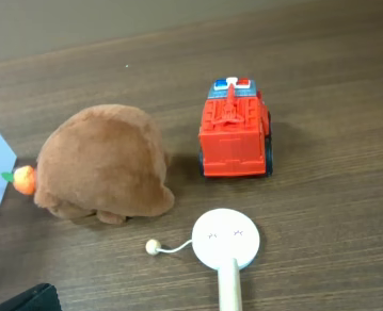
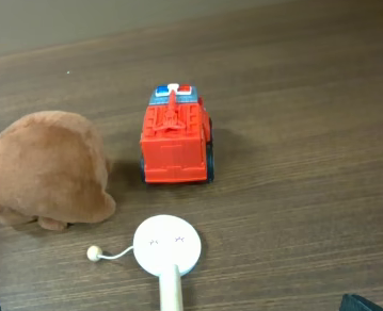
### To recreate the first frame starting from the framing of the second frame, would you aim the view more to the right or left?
Left.

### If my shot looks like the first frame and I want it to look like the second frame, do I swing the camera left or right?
Right.

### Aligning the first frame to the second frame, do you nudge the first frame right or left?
Left.

